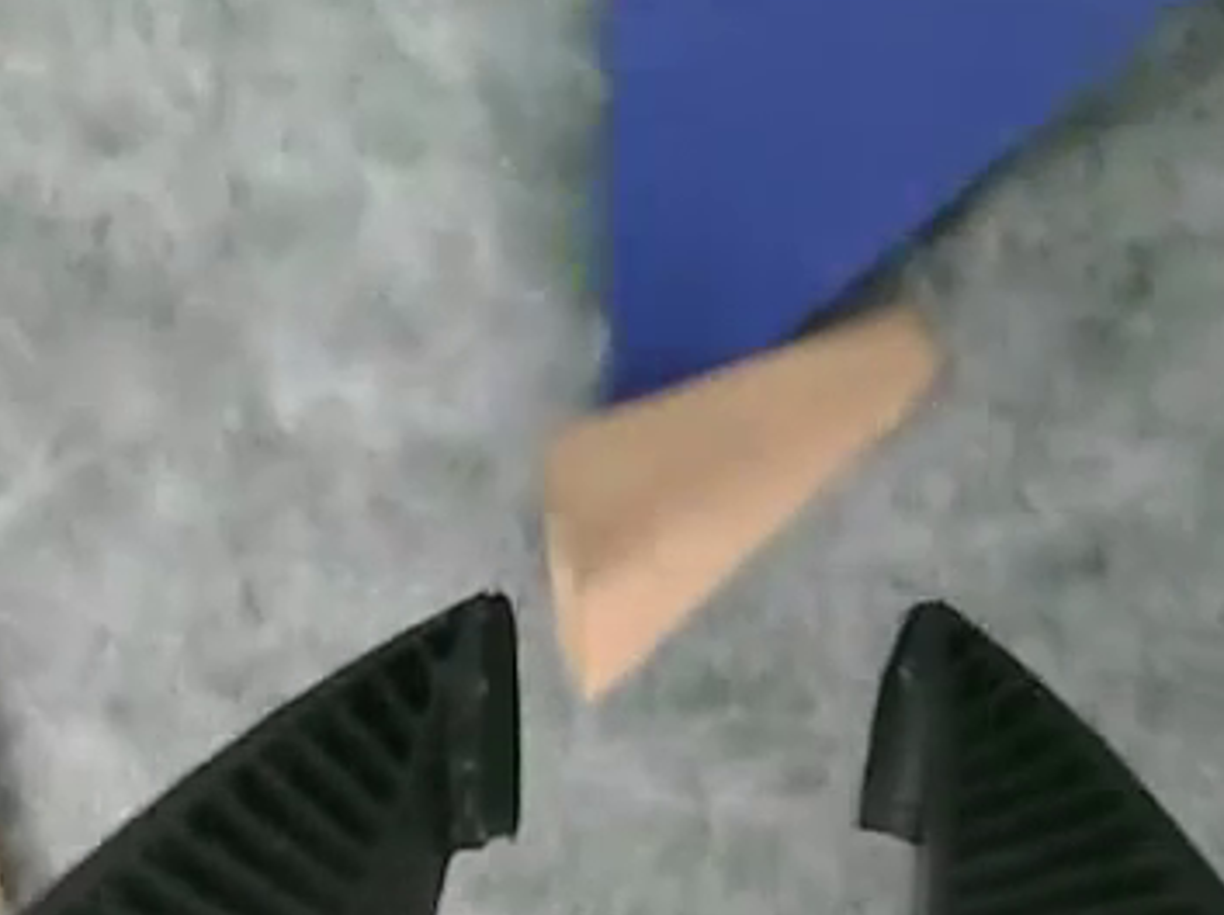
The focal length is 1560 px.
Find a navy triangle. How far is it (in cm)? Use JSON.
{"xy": [830, 109], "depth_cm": 12.8}
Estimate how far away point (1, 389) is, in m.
0.146
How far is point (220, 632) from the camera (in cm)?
15.4
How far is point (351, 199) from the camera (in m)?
0.139
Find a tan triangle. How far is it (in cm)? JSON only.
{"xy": [726, 480], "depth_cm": 13.3}
